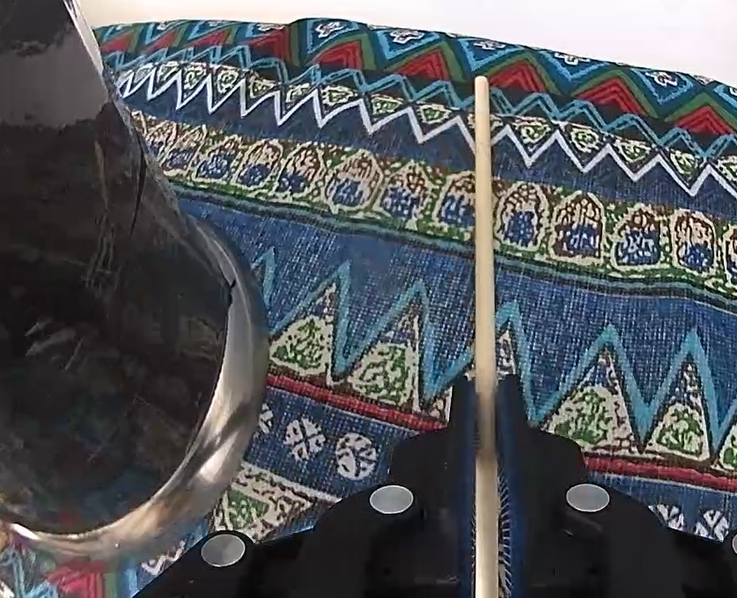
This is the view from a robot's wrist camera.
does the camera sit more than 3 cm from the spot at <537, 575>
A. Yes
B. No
A.
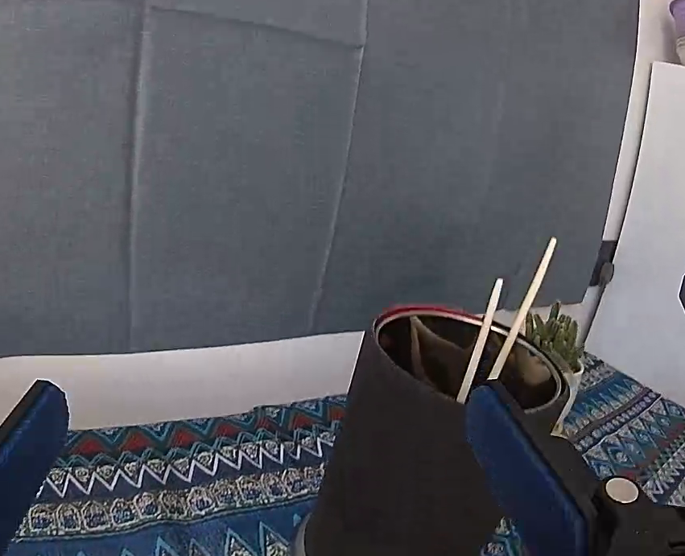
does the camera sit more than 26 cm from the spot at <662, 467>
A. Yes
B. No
A.
